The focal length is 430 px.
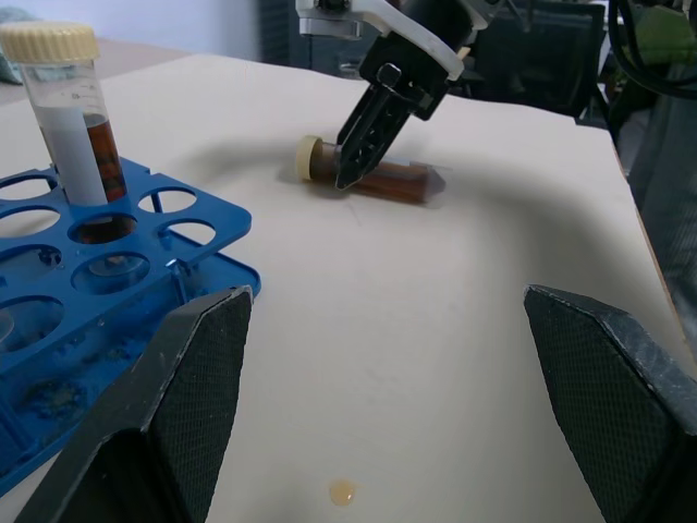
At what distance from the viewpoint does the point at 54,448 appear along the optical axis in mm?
148

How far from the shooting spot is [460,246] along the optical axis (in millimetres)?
267

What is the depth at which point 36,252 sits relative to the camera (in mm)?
177

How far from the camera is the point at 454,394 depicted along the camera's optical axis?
0.579ft

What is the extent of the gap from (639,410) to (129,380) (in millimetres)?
75

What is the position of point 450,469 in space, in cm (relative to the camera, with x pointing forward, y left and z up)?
(14.9, -3.6, -7.1)

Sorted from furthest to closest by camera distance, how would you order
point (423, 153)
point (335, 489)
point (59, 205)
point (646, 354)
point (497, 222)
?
1. point (423, 153)
2. point (497, 222)
3. point (59, 205)
4. point (335, 489)
5. point (646, 354)

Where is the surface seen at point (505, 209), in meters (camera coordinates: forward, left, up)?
(0.312, -0.115, 0.041)

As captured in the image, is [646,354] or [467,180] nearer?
[646,354]

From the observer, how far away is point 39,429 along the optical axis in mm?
149

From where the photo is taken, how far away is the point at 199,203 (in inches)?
8.23

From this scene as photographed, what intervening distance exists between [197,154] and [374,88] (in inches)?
6.36

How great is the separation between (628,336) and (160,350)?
0.248ft

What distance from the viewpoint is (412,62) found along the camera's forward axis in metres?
0.268

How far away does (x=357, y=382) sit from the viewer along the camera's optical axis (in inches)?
7.04

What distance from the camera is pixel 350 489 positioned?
14.2 centimetres

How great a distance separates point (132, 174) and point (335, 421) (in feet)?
0.545

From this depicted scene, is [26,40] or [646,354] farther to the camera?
[26,40]

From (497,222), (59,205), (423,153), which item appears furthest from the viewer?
(423,153)

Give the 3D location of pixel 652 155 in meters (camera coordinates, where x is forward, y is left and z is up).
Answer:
(0.874, -0.630, 0.229)

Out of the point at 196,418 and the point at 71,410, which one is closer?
the point at 196,418

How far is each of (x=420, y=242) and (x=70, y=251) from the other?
18.6cm

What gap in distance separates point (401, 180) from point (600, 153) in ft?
0.840
